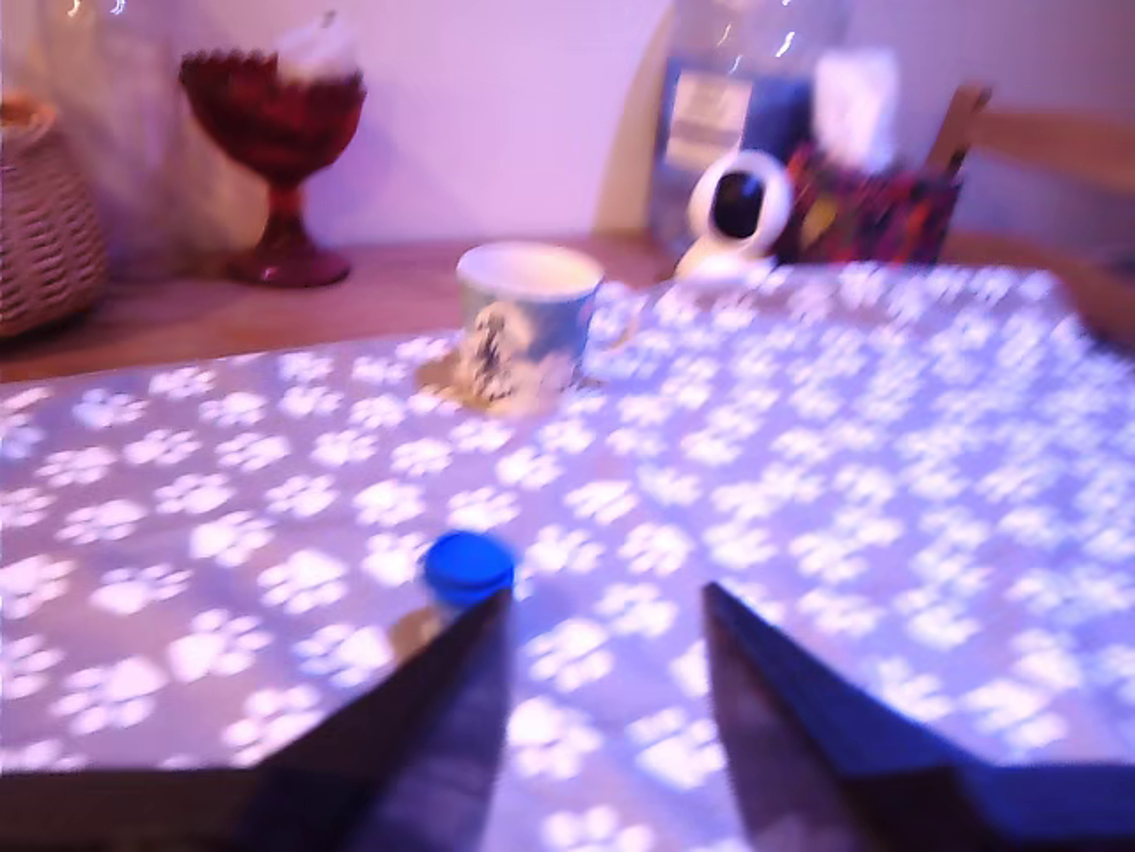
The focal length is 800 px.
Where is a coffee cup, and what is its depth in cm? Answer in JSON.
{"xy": [527, 320], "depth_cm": 43.8}
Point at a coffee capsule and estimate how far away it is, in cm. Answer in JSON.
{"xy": [470, 565], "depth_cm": 29.1}
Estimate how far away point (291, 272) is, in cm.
60.6
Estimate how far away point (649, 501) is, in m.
0.408
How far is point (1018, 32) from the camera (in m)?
0.887
